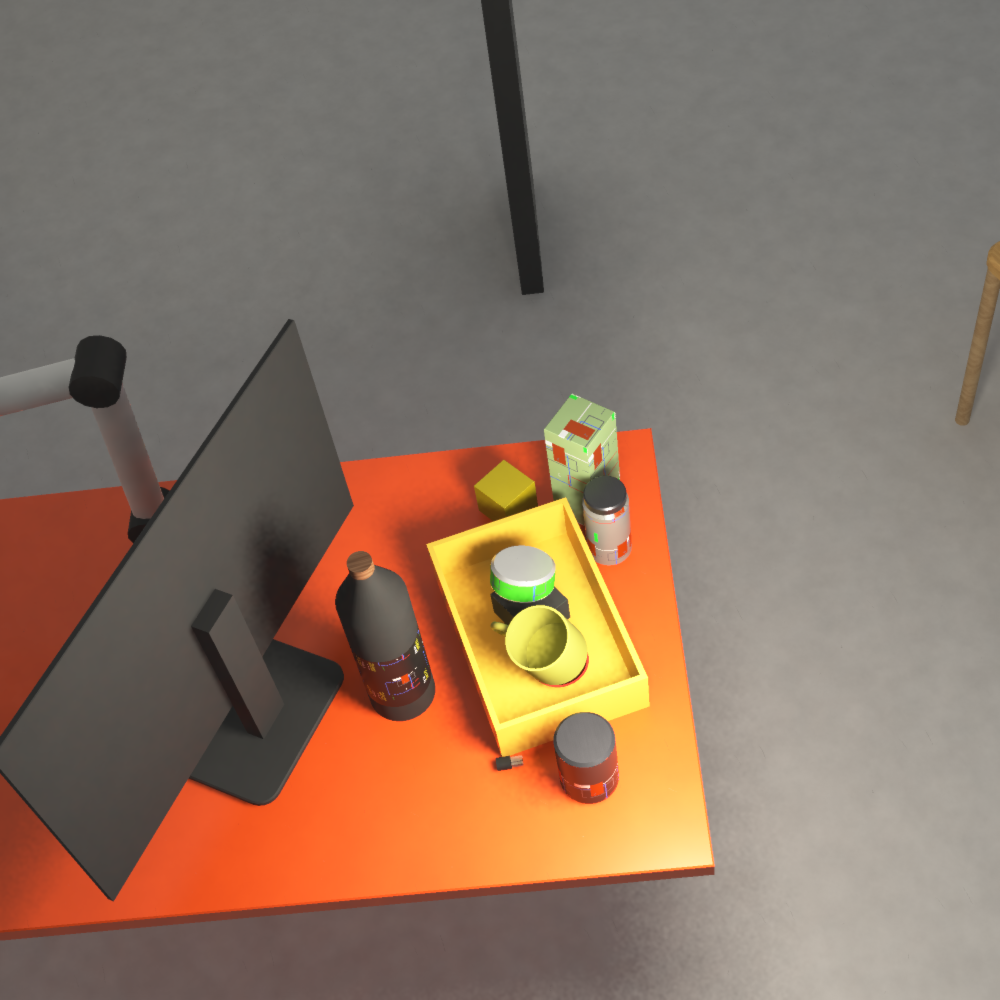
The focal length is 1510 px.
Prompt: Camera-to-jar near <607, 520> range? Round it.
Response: 2.0m

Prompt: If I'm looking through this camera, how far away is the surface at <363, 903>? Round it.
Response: 1.8m

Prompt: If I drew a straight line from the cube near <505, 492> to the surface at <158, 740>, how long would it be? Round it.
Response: 0.6m

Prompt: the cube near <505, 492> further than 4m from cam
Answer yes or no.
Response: no

